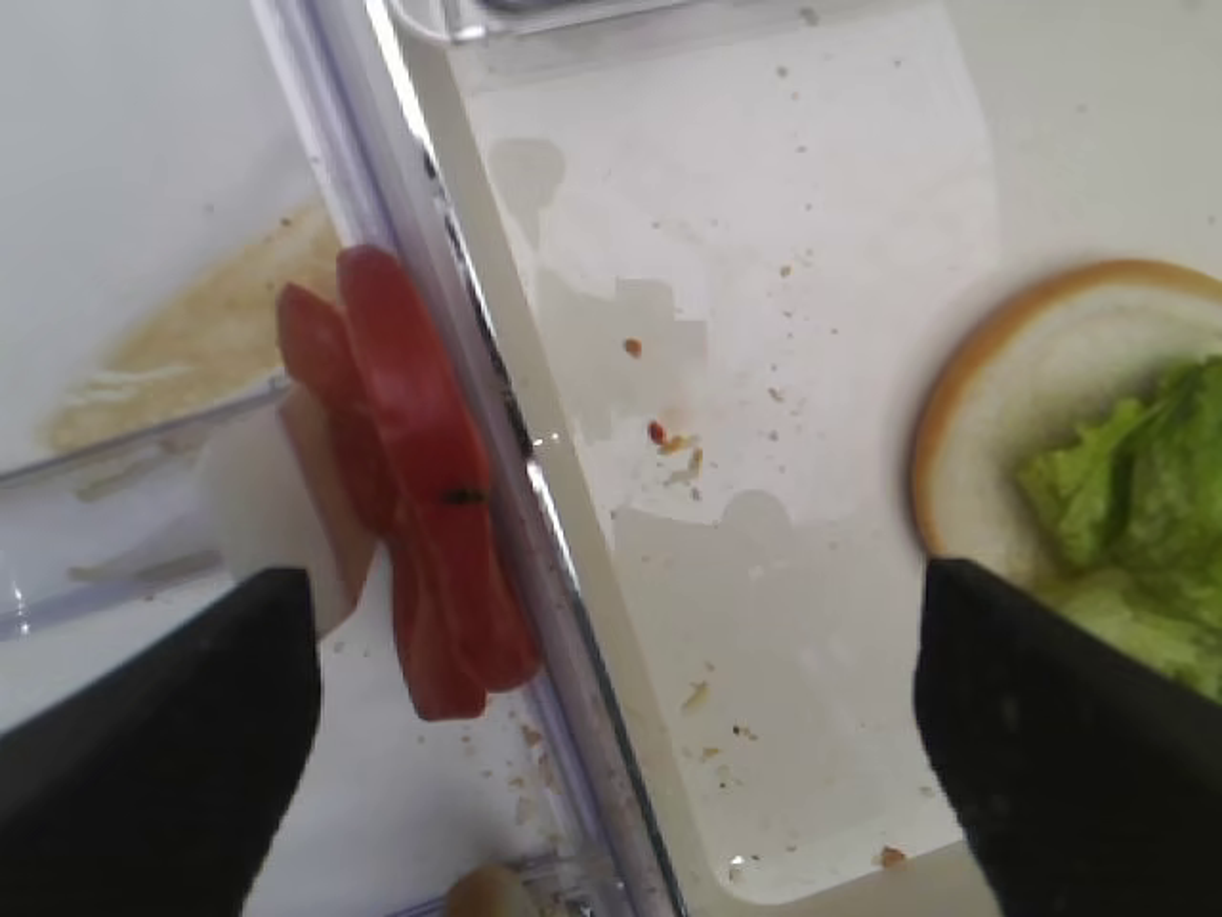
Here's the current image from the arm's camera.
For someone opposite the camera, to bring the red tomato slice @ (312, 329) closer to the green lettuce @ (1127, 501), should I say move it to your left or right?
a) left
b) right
a
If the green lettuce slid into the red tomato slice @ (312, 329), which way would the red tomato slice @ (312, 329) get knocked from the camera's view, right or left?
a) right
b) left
b
